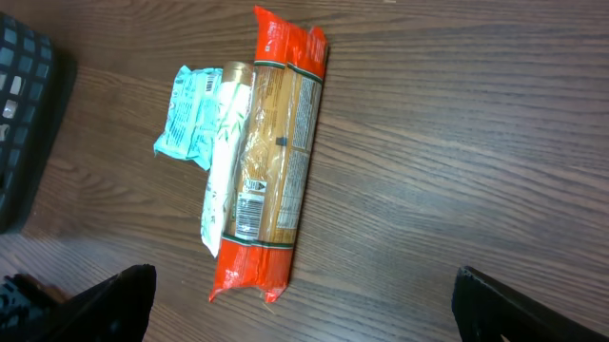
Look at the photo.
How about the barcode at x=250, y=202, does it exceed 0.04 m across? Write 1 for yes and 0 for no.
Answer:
0
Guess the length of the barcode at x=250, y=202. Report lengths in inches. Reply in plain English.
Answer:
Physically, the barcode at x=250, y=202 is about 1.7 in in length.
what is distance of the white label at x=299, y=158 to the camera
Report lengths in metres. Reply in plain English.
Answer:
The z-distance from the camera to the white label at x=299, y=158 is 0.326 m.
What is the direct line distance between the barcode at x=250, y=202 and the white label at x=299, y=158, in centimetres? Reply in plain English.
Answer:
The vector from the barcode at x=250, y=202 to the white label at x=299, y=158 has a length of 6.9 cm.
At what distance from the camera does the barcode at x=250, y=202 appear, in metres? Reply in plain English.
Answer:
In this image, the depth of the barcode at x=250, y=202 is roughly 0.304 m.
